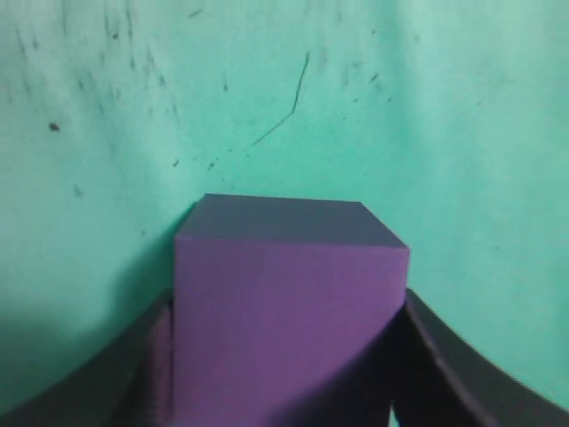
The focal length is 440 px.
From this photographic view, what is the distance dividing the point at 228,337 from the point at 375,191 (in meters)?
0.083

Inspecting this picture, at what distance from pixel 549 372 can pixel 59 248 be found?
0.670 feet

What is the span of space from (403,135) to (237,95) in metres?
0.061

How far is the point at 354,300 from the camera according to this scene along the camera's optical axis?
10.4cm

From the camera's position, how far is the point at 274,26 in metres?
0.145

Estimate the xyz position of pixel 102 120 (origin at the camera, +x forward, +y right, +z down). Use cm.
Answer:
(15.0, -6.3, -2.6)

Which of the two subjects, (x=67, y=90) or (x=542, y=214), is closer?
(x=67, y=90)

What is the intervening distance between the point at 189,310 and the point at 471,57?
0.125 metres

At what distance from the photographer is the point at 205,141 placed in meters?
0.154

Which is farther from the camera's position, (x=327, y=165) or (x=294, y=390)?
(x=327, y=165)

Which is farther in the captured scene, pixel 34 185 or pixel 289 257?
pixel 34 185

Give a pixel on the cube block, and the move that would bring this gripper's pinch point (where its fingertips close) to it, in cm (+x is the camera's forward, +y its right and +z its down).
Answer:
(284, 311), offset (-1.8, 0.1, 0.2)

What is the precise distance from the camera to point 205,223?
11.3 cm

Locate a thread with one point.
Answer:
(297, 96)

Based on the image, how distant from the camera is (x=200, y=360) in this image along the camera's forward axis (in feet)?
0.342

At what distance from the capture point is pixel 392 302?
0.106 meters

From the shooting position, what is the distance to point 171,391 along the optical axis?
0.103m

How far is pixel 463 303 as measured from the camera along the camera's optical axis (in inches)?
6.92

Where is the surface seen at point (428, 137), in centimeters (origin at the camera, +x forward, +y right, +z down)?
(15.8, 5.1, -2.2)
